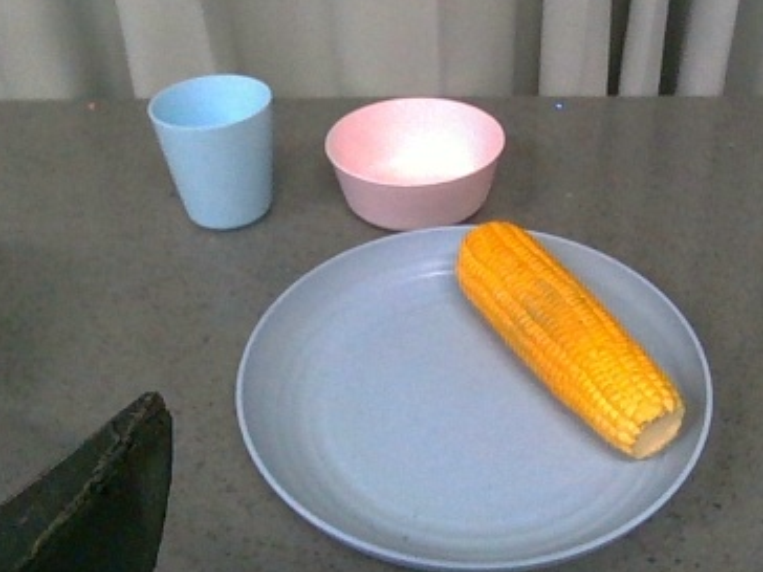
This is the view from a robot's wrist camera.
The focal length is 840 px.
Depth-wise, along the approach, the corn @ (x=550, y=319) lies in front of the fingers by 9.9 in.
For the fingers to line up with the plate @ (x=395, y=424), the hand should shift 1.3 in left.
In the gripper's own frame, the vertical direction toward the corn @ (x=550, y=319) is down.
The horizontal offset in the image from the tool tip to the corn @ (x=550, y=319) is 1.7 in right.
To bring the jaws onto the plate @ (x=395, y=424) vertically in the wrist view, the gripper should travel 8.6 in down.
